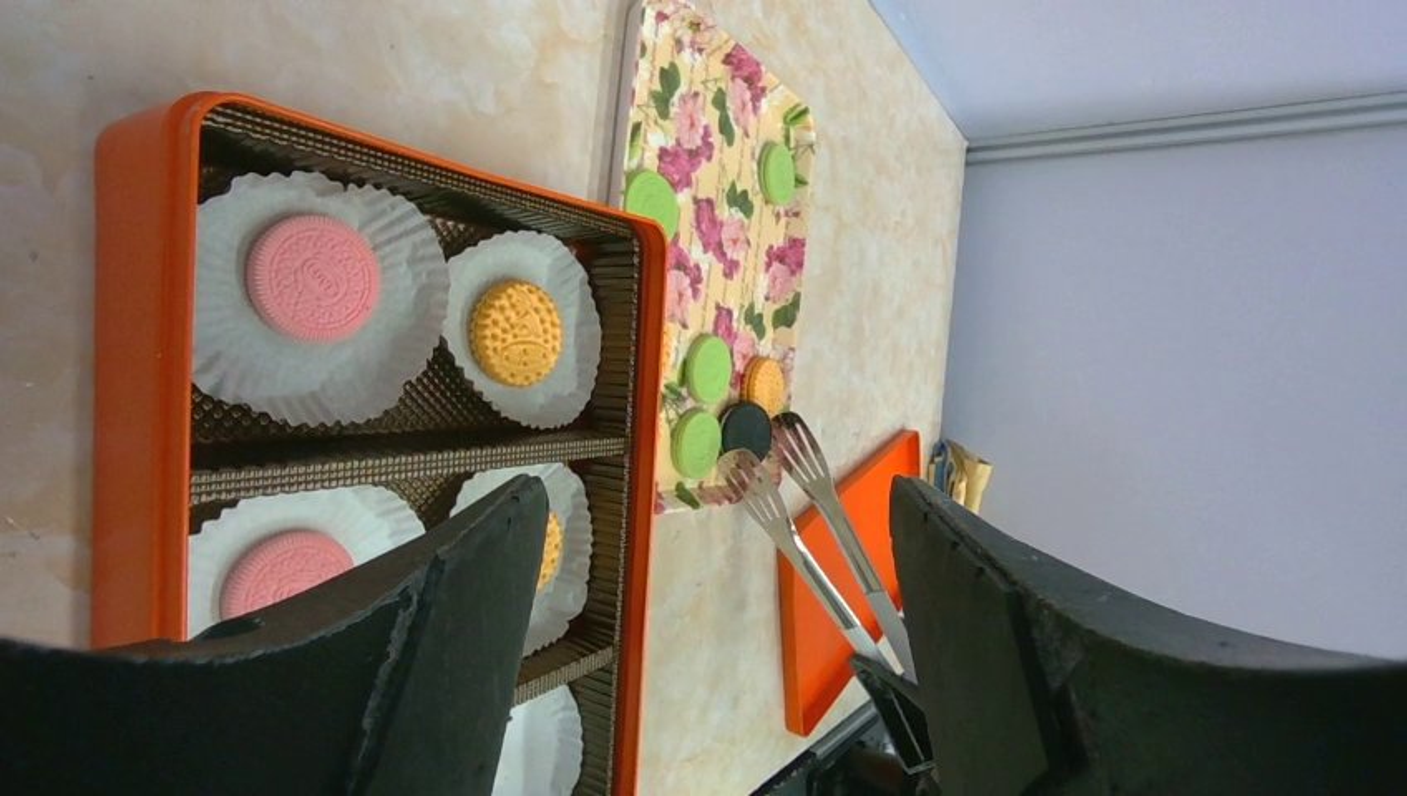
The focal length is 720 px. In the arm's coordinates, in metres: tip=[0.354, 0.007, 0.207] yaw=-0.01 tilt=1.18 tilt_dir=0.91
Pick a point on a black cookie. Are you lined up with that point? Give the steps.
Black cookie: at (747, 428)
Spot straight below the gripper: (314, 442)
Error right in the picture ≈ 0.300 m
Error up in the picture ≈ -0.016 m
Picture right, in the arm's axes = (cos(yaw), sin(yaw)) = (cos(-0.01), sin(-0.01)) = (1.000, -0.010)
Picture up, in the arm's axes = (-sin(yaw), cos(yaw)) = (0.010, 1.000)
Move = error right * picture right + error up * picture up = 0.300 * (1.000, -0.010) + (-0.016) * (0.010, 1.000) = (0.300, -0.019) m
New position = tip + move = (0.354, 0.007) + (0.300, -0.019) = (0.654, -0.012) m
Length of the move = sqrt(0.300^2 + (-0.019)^2) = 0.301 m
Lined up (within 0.02 m)? 0.301 >= 0.02, so no
